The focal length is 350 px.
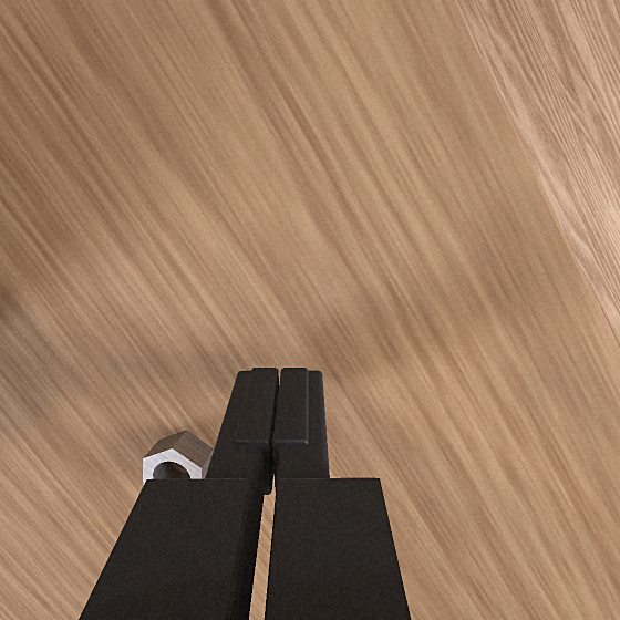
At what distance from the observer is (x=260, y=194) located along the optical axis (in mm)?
130

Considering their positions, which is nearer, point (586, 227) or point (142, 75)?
point (142, 75)

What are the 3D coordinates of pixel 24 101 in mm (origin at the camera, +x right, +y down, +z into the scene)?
(-105, -77, 130)

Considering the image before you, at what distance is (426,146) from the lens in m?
0.120

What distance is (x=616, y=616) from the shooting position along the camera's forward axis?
15.9 cm

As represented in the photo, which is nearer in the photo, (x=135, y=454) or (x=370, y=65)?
(x=370, y=65)

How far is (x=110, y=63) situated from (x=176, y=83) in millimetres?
25

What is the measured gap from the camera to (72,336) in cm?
15.3

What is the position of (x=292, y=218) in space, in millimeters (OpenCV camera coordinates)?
(-6, -34, 131)

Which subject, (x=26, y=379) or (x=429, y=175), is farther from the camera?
(x=26, y=379)

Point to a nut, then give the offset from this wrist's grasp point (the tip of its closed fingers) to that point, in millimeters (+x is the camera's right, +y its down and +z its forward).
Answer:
[179, 452], offset (-43, 28, 12)

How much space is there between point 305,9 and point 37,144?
0.359 feet

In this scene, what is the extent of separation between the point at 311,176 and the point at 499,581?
0.196 metres

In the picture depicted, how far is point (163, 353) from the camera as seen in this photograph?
0.493 ft

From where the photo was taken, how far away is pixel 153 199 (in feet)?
0.441

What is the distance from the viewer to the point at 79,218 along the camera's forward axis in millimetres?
139

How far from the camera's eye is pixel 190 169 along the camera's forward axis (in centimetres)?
13.0

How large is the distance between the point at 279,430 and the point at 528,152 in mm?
812
